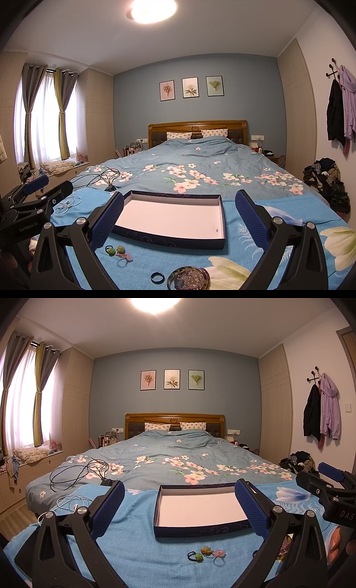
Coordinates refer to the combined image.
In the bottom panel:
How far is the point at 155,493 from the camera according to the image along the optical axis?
1.306ft

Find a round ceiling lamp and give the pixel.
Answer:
[153,304]

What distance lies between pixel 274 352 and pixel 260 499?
9.233 feet

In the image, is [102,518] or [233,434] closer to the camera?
[102,518]

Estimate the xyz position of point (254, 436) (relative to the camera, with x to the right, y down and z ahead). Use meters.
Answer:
(1.516, -0.108, 2.488)

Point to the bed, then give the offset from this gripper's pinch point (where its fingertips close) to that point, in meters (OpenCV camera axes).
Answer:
[178,458], offset (-0.009, 0.082, 0.855)

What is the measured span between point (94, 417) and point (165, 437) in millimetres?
1699

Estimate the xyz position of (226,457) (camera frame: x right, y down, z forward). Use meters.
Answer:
(0.423, 0.144, 1.181)

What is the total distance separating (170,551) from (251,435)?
274.4 centimetres

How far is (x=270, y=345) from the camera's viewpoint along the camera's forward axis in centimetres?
160.3

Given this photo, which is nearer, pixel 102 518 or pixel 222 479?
pixel 102 518

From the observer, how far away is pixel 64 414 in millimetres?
1693

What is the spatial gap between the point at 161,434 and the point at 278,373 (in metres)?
2.285

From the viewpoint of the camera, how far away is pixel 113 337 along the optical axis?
5.464 ft

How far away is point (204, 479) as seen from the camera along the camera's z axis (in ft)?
2.158

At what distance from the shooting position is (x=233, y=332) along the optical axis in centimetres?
154.5

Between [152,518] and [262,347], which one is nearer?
[152,518]

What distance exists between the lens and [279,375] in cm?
168.7

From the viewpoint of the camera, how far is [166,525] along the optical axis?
0.858 ft
